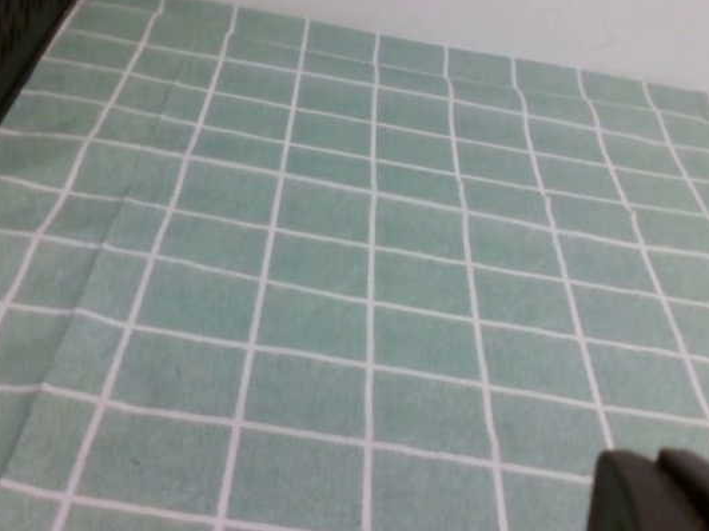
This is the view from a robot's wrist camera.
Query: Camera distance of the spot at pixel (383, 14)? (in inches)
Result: 21.1
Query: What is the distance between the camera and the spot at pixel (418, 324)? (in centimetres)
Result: 33.7
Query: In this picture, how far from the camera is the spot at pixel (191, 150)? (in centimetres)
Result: 39.6
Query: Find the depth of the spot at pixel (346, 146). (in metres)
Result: 0.430
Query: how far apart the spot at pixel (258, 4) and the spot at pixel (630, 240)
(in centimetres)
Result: 27.9
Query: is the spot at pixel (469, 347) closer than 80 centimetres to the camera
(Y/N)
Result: Y
